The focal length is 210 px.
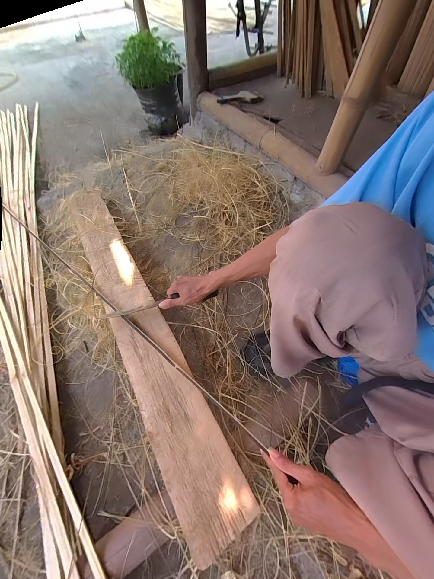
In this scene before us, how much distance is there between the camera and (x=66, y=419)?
0.515 metres

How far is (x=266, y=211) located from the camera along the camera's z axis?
2.608ft

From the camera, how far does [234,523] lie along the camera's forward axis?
339mm

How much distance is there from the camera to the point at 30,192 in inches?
35.51

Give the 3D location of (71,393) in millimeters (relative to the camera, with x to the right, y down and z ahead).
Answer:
(-382, 273, 544)

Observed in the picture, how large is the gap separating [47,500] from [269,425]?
465mm

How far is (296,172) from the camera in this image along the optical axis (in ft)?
2.484

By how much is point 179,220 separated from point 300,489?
0.822m

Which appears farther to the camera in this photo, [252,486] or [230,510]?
[252,486]

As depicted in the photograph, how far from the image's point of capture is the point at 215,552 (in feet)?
1.048

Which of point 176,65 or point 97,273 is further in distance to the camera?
point 176,65

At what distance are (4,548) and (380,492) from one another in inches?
26.84

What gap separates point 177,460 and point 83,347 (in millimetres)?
414

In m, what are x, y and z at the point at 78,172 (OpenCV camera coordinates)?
(-0.673, -0.570, 1.012)

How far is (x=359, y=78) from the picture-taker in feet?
1.642

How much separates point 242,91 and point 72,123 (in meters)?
1.091

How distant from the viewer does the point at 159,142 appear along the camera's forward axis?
114.2 cm

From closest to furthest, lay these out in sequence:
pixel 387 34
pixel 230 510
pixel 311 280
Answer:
pixel 311 280, pixel 230 510, pixel 387 34

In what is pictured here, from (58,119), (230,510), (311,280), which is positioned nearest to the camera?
(311,280)

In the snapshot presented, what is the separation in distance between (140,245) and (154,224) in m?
0.097

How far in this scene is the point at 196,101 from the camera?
40.39 inches

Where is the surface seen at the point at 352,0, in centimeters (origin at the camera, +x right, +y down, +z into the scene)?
(56.8, -121.4, 87.4)
